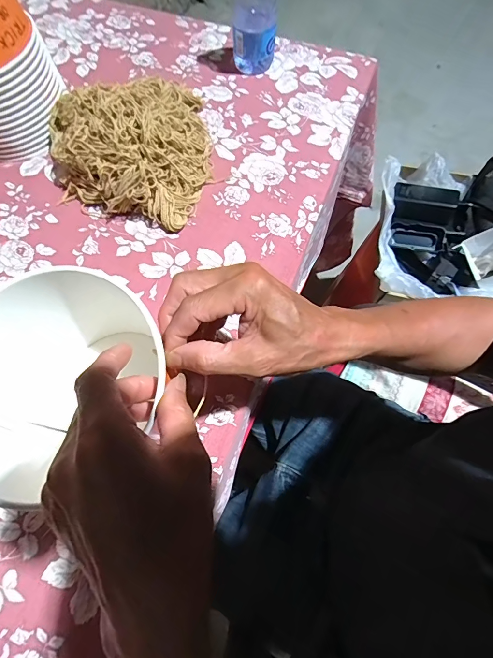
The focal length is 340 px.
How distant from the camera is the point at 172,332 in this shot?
24.3 centimetres

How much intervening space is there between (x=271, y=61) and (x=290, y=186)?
0.814 feet

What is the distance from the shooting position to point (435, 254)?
0.724 meters

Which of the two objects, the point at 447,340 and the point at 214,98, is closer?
the point at 447,340

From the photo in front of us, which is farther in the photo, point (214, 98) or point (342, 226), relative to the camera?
point (342, 226)

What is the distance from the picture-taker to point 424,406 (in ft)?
2.029

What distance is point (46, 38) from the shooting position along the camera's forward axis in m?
0.598

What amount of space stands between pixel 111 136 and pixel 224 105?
0.202 metres

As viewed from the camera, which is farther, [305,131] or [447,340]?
[305,131]

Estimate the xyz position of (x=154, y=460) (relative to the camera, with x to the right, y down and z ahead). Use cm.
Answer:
(-4.7, 6.8, 17.5)

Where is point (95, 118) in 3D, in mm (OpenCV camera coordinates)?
(-184, -256, 419)

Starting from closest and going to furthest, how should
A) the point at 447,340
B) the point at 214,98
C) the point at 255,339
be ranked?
the point at 255,339, the point at 447,340, the point at 214,98

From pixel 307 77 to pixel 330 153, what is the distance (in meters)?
0.161

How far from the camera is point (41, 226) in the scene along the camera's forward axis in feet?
1.486

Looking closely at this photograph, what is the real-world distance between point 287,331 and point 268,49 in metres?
0.513

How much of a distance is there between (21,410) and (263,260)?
29.9 cm

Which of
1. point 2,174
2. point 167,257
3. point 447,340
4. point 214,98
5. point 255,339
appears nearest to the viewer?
point 255,339

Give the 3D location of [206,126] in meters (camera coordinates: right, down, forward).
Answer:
(-0.059, -0.298, 0.509)

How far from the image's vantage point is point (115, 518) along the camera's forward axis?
0.156m

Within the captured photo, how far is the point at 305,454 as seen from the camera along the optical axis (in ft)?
1.774

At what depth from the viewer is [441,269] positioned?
26.39 inches

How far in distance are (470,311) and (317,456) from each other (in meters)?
0.310

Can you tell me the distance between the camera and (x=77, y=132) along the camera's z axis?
16.43 inches
